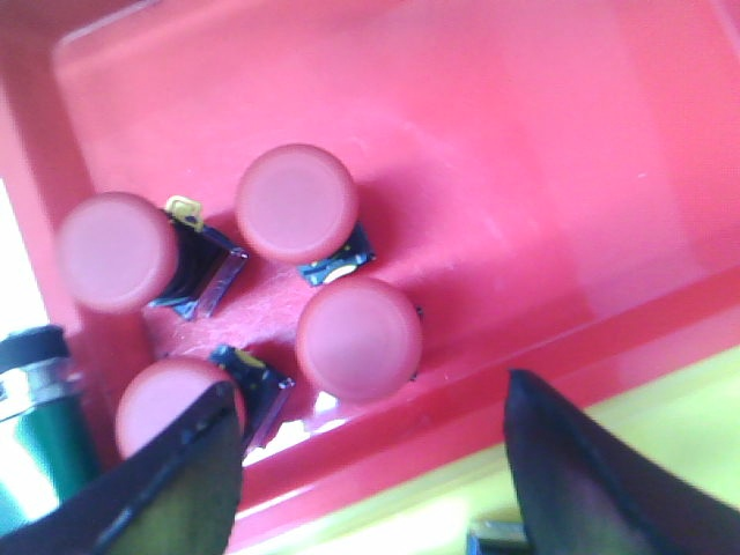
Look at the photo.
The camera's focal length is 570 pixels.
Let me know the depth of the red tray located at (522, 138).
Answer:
9.8 inches
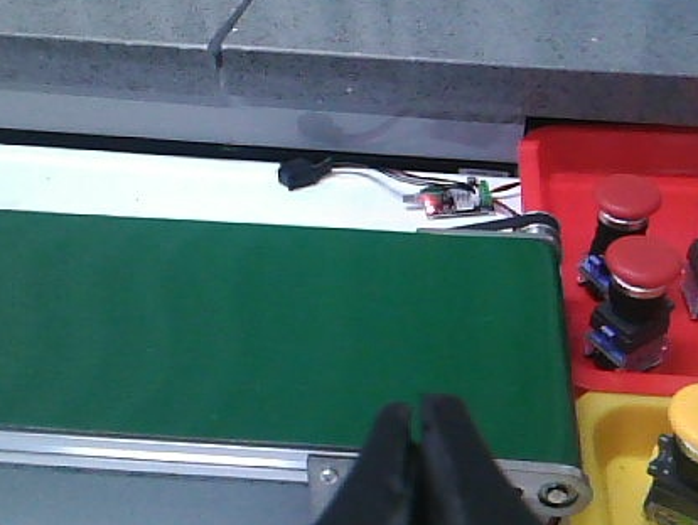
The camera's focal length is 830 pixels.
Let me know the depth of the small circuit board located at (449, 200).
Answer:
23.0 inches
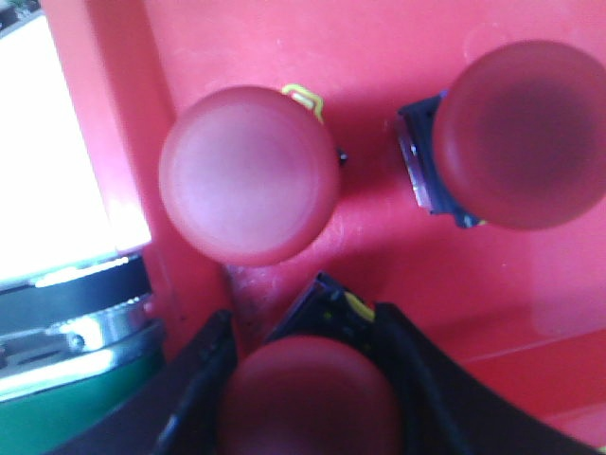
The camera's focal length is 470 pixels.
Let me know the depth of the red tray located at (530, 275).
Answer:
6.7 inches
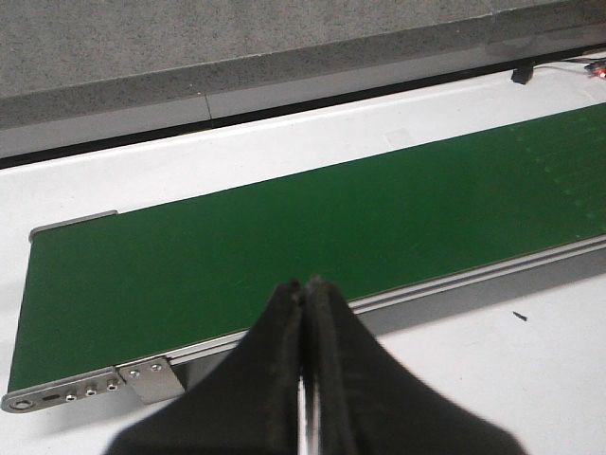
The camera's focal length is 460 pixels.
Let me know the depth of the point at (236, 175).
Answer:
21.8 inches
